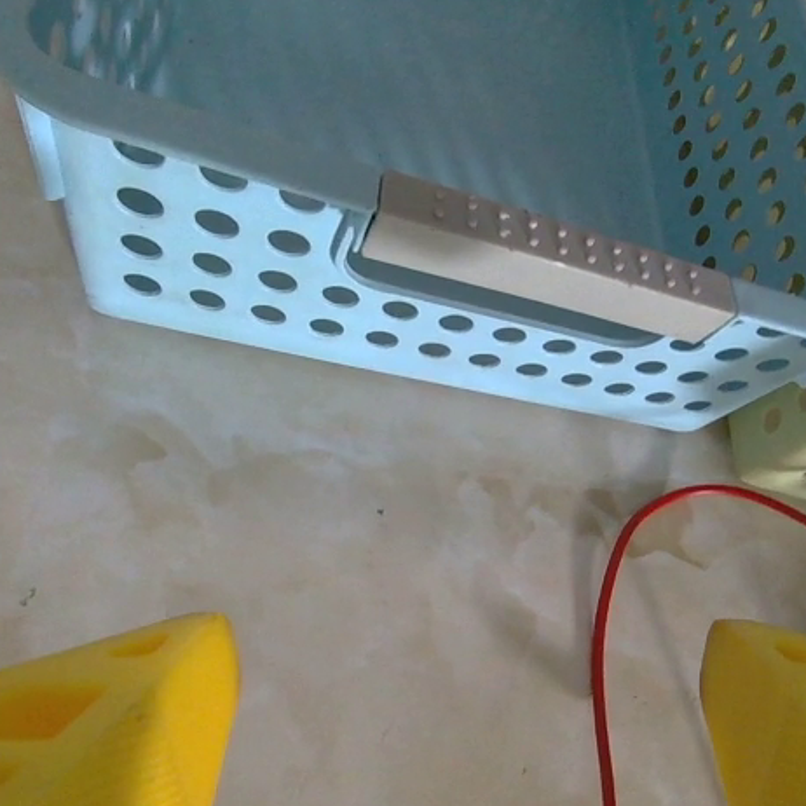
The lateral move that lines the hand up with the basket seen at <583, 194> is 1.7 inches right.
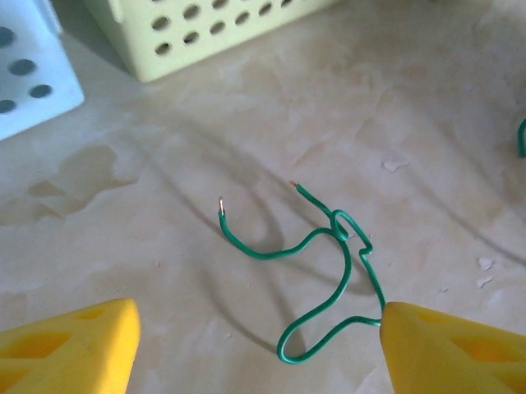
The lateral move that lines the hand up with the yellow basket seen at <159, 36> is 1.7 inches left.
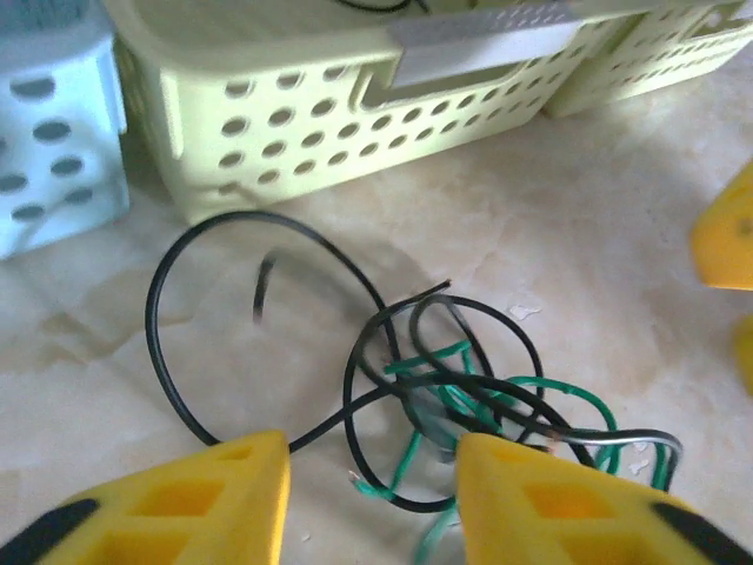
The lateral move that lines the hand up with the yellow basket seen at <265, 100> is 1.2 inches left.
